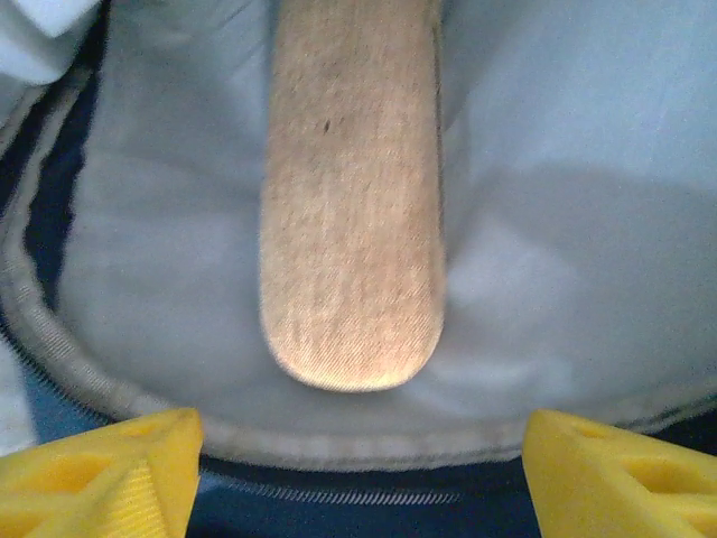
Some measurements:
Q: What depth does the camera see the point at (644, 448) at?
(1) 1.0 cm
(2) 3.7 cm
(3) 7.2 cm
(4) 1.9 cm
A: 3
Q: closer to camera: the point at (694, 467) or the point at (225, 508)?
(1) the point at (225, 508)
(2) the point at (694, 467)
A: 2
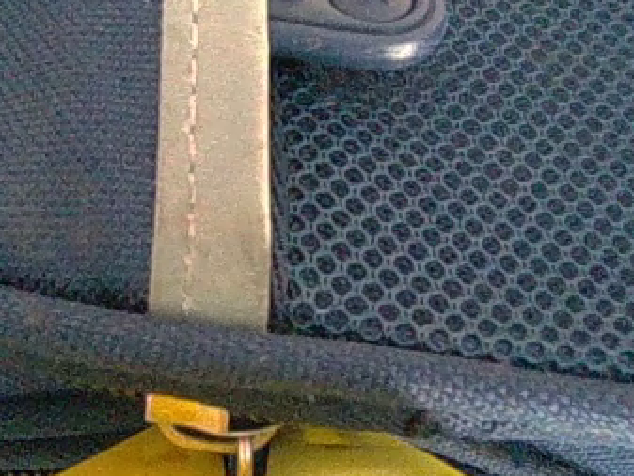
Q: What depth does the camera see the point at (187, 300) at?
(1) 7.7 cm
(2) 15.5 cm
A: 1
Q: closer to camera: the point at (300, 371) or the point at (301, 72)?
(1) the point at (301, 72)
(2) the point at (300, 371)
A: 2
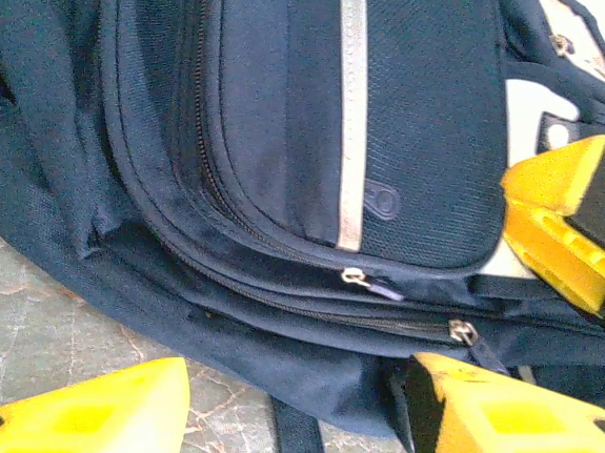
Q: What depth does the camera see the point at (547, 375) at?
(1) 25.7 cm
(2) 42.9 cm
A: 1
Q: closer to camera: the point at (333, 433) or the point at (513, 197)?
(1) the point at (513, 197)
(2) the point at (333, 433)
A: 1
